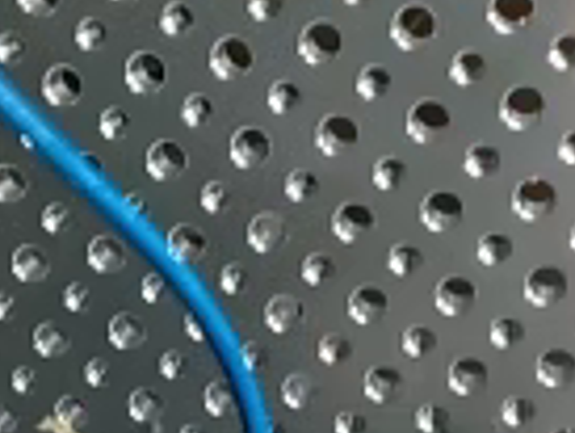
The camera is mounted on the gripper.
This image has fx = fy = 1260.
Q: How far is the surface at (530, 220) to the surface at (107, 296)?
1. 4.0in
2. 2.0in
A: 1
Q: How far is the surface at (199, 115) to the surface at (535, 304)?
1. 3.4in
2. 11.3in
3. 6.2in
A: 1
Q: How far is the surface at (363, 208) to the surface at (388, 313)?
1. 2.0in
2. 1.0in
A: 2
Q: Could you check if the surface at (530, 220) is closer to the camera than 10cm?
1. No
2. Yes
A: 1
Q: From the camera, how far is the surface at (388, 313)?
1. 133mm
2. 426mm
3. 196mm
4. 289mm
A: 4
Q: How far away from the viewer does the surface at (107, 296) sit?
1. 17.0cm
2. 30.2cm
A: 2
